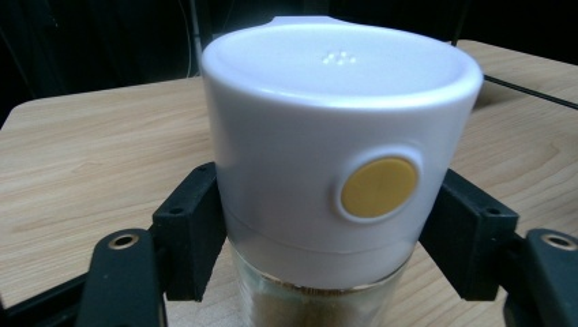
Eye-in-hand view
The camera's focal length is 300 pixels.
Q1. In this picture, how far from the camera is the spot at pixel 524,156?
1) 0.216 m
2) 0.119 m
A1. 1

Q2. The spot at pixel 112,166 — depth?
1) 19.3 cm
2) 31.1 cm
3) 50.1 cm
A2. 1

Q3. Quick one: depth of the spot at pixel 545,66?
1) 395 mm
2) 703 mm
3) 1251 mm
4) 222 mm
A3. 1

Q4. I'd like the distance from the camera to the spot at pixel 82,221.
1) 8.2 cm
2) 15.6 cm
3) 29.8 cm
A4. 2

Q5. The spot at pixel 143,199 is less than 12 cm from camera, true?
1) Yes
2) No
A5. 2

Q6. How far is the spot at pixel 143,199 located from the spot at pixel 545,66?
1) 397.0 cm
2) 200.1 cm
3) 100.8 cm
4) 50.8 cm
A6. 4

